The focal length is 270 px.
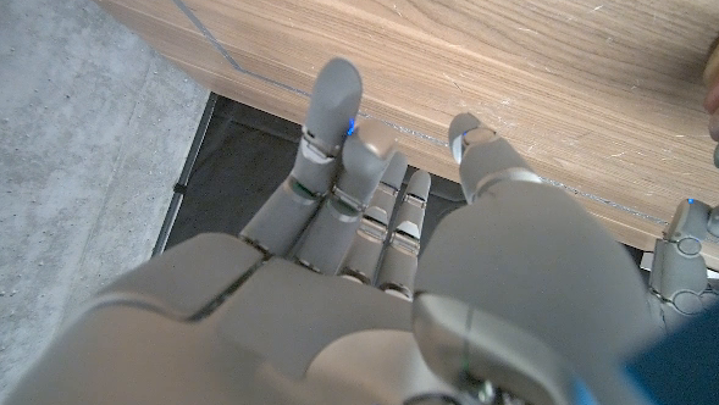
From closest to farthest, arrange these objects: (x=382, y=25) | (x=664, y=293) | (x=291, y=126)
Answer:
(x=664, y=293), (x=382, y=25), (x=291, y=126)

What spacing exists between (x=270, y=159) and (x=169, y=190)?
29.2cm

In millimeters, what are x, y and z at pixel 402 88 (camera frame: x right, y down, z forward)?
(59, -141, 366)

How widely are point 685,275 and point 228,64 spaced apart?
0.642 m

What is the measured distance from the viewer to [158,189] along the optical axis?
0.752 metres

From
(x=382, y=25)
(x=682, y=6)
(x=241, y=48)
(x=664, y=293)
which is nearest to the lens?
(x=682, y=6)

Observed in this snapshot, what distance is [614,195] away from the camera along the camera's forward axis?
1.419 feet

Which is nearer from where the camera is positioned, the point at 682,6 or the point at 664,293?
the point at 682,6

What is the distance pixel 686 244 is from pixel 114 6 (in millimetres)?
754

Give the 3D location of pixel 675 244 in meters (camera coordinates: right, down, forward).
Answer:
(0.220, 0.027, 0.175)

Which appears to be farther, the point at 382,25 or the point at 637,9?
the point at 382,25

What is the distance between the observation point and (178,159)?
2.588 ft

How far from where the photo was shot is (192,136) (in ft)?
2.662

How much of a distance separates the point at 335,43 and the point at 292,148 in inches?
18.59

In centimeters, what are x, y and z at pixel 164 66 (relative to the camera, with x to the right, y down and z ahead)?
(-43.9, -28.4, 65.7)

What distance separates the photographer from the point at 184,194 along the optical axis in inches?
31.80

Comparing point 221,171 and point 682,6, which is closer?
point 682,6

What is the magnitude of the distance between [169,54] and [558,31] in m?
0.688

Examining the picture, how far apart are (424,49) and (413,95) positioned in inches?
3.94

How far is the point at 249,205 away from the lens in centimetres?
77.9

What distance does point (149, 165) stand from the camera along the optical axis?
0.705 metres

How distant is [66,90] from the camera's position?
0.500 m

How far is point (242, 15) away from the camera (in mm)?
345
